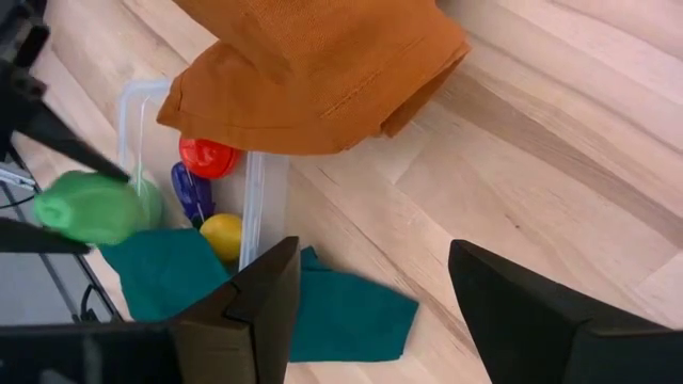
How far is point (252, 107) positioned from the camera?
22.7 cm

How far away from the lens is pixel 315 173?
1.000ft

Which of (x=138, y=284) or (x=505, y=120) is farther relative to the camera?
(x=138, y=284)

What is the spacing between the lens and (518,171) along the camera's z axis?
230mm

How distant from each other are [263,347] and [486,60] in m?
0.238

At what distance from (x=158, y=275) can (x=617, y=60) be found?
364mm

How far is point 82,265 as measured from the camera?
50.8 cm

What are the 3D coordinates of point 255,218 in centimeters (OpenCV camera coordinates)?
(-6.4, 1.6, 25.5)

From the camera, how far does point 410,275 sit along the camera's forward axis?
270mm

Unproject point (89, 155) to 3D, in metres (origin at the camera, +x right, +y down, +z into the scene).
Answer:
(-0.155, -0.025, 0.210)

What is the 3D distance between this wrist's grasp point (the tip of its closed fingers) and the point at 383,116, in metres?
0.046

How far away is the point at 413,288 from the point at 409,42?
0.644 feet

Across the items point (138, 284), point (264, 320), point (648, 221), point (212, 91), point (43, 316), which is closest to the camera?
point (264, 320)

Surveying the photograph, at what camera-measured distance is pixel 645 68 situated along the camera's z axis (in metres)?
0.196

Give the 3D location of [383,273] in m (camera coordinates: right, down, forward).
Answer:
(0.034, 0.063, 0.280)

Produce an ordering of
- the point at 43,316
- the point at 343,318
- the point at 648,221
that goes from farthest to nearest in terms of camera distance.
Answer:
the point at 43,316 > the point at 343,318 > the point at 648,221

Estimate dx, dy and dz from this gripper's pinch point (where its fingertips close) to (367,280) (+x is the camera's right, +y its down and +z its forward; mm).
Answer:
(11, 51, 178)

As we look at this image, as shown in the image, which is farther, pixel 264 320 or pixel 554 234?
pixel 554 234

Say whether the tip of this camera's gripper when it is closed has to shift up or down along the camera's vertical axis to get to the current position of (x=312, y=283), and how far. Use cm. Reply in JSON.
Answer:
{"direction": "down", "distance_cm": 5.5}

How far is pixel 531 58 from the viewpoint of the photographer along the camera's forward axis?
222 millimetres

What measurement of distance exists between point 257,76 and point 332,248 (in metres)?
0.152

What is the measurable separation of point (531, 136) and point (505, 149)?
0.018 meters

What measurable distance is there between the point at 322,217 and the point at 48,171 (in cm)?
50.7

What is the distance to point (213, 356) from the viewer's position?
45 millimetres

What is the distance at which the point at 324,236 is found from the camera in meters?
0.304

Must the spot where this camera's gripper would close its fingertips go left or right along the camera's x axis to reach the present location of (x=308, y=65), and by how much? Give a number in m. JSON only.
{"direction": "left", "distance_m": 0.020}
